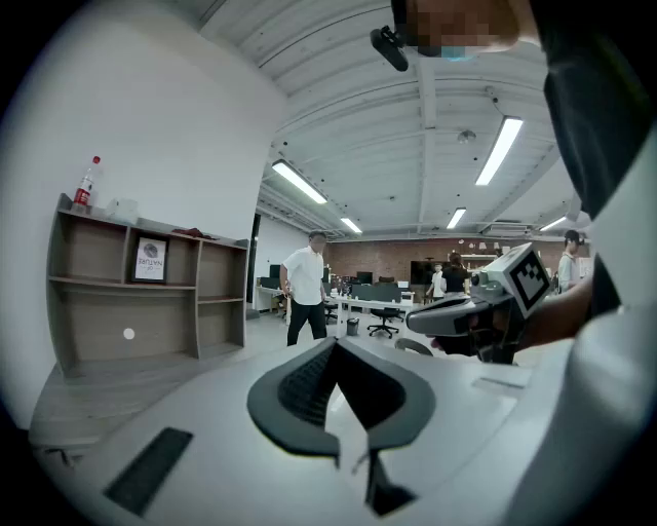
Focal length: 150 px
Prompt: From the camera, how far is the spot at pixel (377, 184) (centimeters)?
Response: 282.2 centimeters.

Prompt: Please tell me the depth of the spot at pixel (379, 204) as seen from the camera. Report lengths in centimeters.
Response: 366.6 centimeters.

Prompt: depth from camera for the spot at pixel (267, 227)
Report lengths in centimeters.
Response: 438.3 centimeters.

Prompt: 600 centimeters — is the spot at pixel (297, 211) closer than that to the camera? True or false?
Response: True.

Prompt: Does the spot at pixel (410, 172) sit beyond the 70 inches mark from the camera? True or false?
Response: True.

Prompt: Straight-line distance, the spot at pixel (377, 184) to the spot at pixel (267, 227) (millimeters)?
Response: 3260 millimeters.

